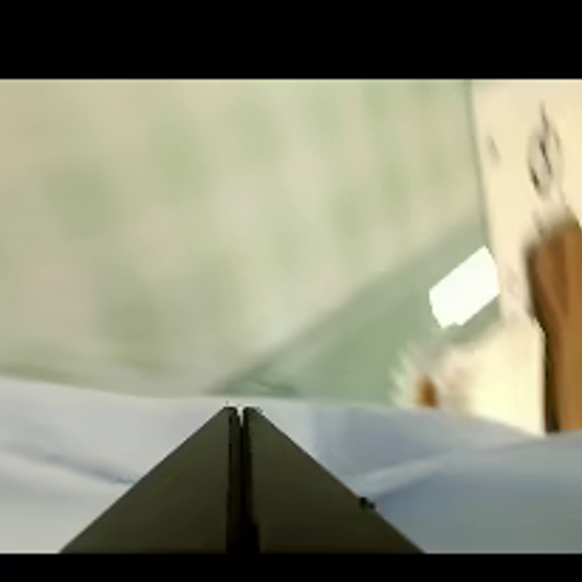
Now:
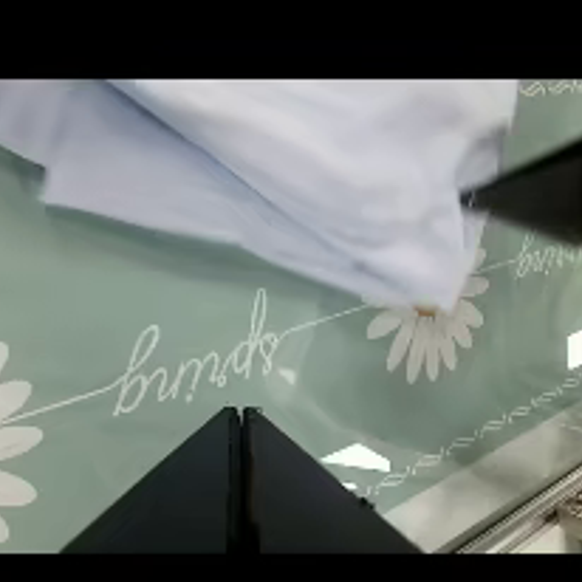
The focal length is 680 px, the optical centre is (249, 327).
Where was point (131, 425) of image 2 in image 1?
out of view
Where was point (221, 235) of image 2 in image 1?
out of view
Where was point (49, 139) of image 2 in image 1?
out of view
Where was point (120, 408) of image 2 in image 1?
out of view
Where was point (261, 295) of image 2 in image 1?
out of view
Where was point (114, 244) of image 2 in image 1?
out of view
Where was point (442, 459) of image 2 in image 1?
out of view
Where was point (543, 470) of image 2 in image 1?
out of view
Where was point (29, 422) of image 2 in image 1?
out of view
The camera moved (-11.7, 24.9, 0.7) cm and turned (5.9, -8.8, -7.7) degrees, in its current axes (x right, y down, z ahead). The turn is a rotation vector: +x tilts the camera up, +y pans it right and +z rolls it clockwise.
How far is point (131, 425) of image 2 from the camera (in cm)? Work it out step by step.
Match in image 1: out of view, so can't triangulate
Estimated depth ≈ 31.0 cm
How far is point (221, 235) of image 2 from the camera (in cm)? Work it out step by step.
Match in image 1: out of view, so can't triangulate
Estimated depth ≈ 33.1 cm
